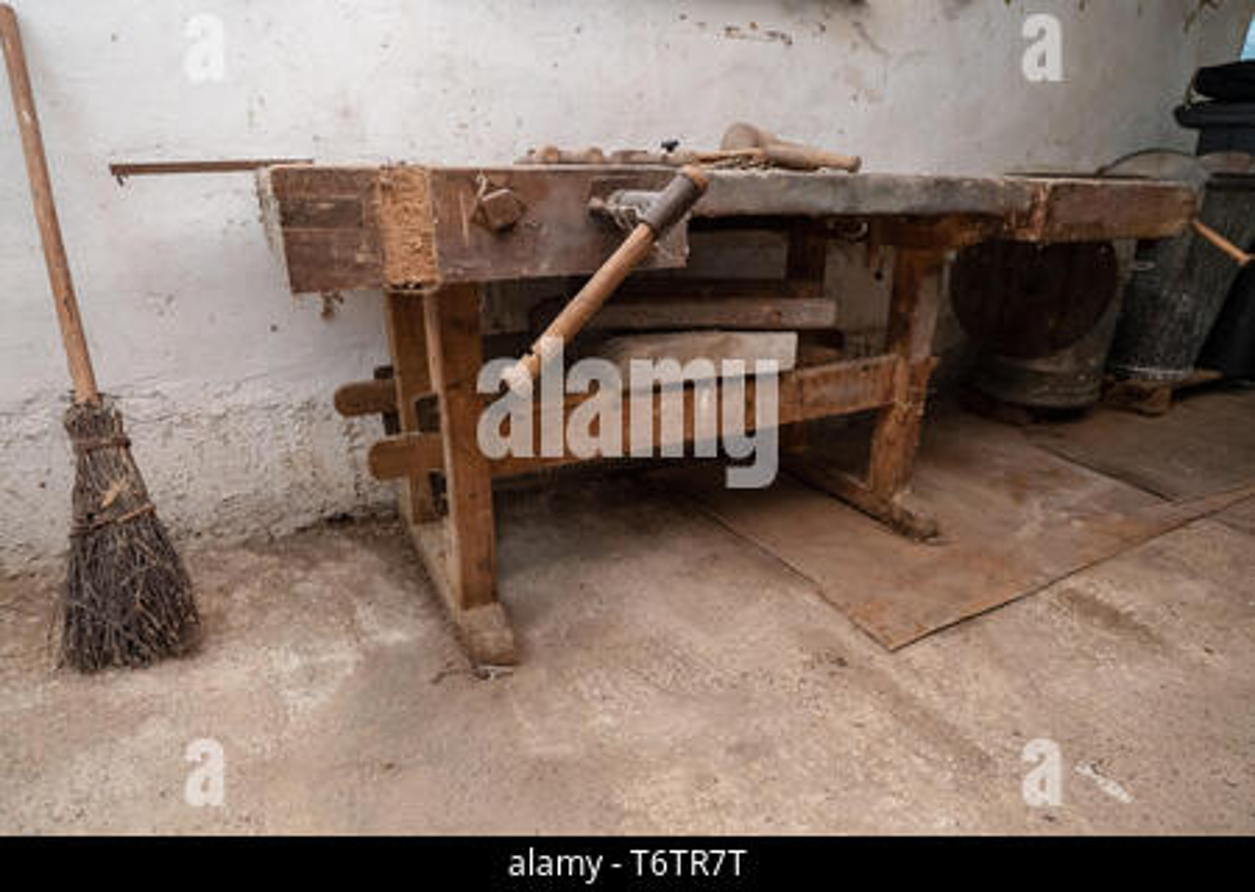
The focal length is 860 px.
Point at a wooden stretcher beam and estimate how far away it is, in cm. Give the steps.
Pixel: (793, 408)
Edges: (369, 464), (899, 380)
Span in the image = √((899 - 369)² + (464 - 380)²) = 537 px
Real span ≈ 119.3 cm
Distance from the camera = focal length × real span / span in the image = 860 × 119.3 / 537 = 191.1 cm
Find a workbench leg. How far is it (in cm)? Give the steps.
Pixel: (464, 483)
Edges: (447, 288), (478, 664)
Span in the image = √((478 - 447)² + (664 - 288)²) = 377 px
Real span ≈ 70.5 cm
Distance from the camera = focal length × real span / span in the image = 860 × 70.5 / 377 = 160.8 cm
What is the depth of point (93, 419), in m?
1.586
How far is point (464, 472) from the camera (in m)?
1.576
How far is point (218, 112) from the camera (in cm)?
177.2
